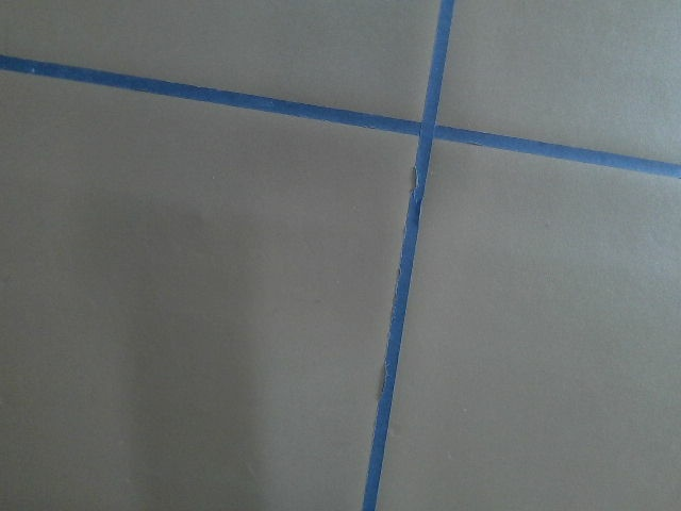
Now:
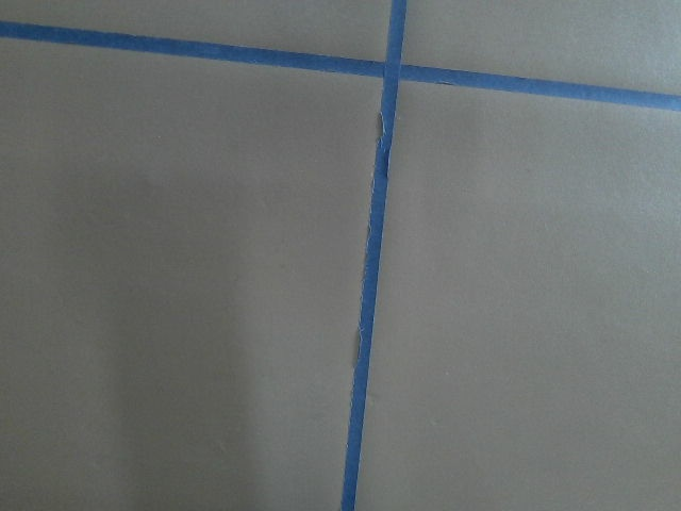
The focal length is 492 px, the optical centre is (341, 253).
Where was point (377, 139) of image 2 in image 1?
[410, 191]
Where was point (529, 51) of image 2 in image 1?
[551, 119]
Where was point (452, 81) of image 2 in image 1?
[481, 142]
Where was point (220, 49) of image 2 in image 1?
[274, 103]
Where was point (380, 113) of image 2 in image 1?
[414, 167]
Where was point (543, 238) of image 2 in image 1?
[557, 288]
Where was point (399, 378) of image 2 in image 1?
[419, 412]
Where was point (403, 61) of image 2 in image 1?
[438, 122]
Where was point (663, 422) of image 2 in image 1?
[664, 466]
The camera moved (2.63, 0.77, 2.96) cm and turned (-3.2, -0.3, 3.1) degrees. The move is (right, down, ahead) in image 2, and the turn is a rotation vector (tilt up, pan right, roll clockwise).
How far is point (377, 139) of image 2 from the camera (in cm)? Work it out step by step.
Same point in image 1: (410, 191)
Lens distortion: small
With the camera's turn undone = (410, 191) rotated by (3.2, 0.3, -3.1) degrees = (409, 159)
Shift in x = 409 − 377 = 32 px
Pixels from centre = 409 − 341 = 68 px
Depth = (focal length × move right − pixels from centre × move ahead) ÷ shift = (492 × 2.63 − 68 × 2.96) ÷ 32 = (1293.96 − 201.28) ÷ 32 = 1092.68 ÷ 32 = 34.1 cm
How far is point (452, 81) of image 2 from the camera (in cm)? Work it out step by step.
Same point in image 1: (481, 142)
Lens distortion: small
With the camera's turn undone = (481, 142) rotated by (3.2, 0.3, -3.1) degrees = (479, 105)
Shift in x = 479 − 452 = 27 px
Pixels from centre = 479 − 341 = 138 px
Depth = (focal length × move right − pixels from centre × move ahead) ÷ shift = (492 × 2.63 − 138 × 2.96) ÷ 27 = (1293.96 − 408.48) ÷ 27 = 885.48 ÷ 27 = 32.8 cm
